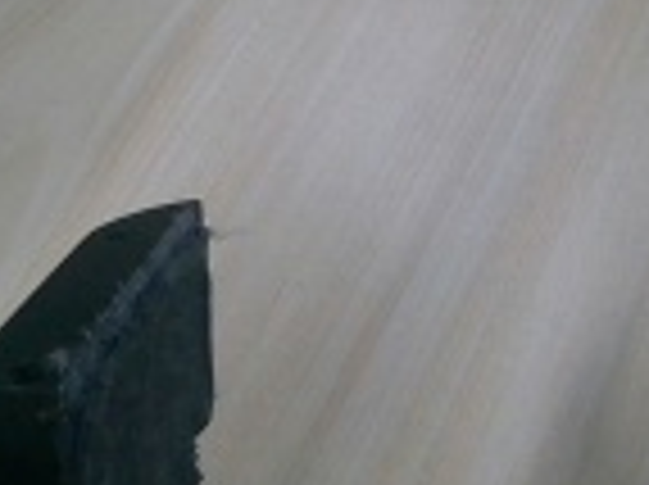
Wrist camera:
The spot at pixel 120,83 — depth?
Roughly 227 mm from the viewpoint.
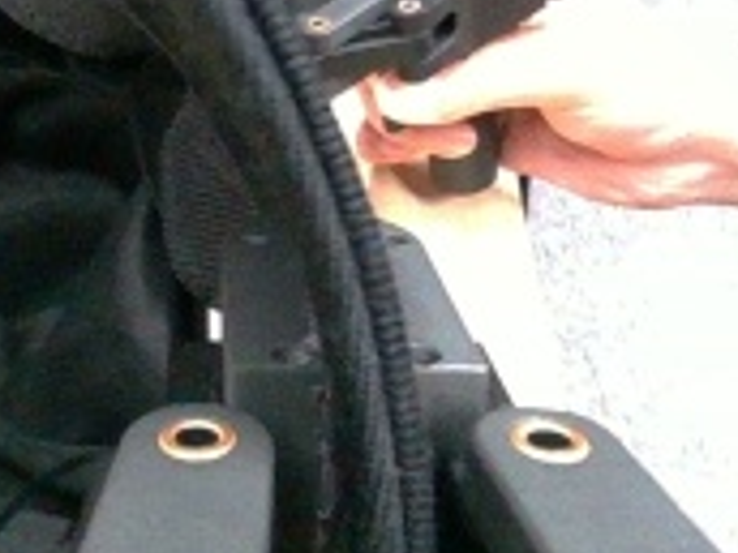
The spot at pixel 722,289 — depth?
Roughly 1322 mm from the viewpoint.
